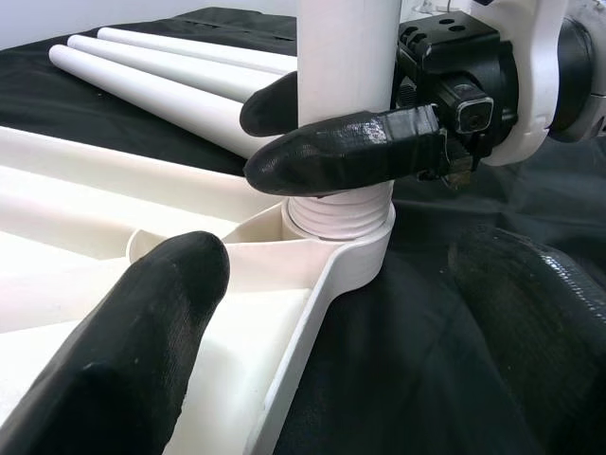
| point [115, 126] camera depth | 299 mm |
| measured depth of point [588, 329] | 59 mm |
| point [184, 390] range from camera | 73 mm |
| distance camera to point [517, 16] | 123 mm |
